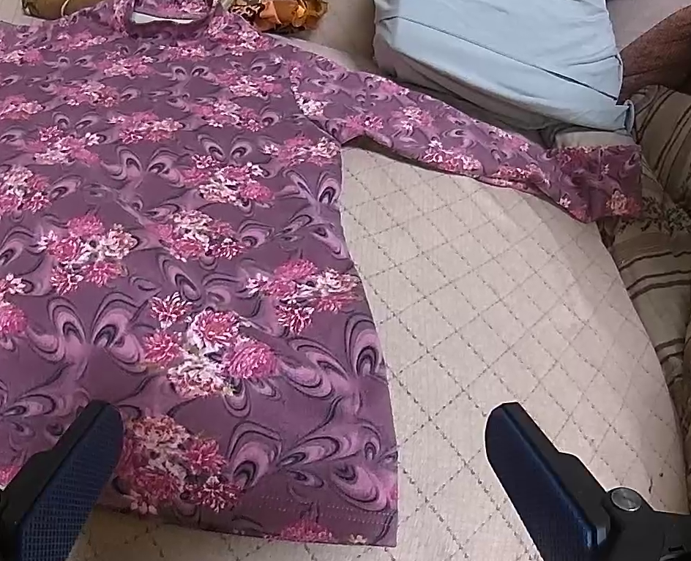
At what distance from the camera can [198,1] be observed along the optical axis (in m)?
0.467

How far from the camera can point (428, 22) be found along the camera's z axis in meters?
0.471

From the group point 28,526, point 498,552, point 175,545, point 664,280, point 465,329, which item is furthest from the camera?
point 664,280

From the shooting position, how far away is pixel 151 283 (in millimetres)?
243

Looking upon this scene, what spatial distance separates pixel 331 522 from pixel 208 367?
10.4 cm

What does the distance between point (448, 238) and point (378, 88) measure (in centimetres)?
23.7

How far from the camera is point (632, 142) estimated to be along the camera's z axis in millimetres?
545

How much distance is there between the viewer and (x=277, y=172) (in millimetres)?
367

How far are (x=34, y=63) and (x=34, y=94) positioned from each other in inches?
3.17

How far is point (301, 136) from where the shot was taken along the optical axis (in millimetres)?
406

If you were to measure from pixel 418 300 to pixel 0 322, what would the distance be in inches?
10.77

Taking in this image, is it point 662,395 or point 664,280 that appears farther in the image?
point 664,280

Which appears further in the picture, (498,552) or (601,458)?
(601,458)

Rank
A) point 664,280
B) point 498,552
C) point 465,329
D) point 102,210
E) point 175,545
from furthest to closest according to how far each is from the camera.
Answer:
point 664,280
point 465,329
point 102,210
point 498,552
point 175,545

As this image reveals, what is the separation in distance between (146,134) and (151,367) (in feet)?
0.739

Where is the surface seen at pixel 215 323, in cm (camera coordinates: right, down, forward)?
(-7.0, 2.4, 23.6)

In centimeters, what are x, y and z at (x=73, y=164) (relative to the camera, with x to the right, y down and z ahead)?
(-20.6, -8.9, 29.2)

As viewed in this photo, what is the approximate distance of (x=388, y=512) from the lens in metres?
0.202

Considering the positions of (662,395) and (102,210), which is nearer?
(102,210)

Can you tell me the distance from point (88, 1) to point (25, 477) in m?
0.643

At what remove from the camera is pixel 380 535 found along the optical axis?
195 millimetres

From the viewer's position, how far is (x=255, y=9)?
550mm

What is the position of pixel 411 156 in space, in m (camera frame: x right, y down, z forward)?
(0.066, -0.122, 0.431)
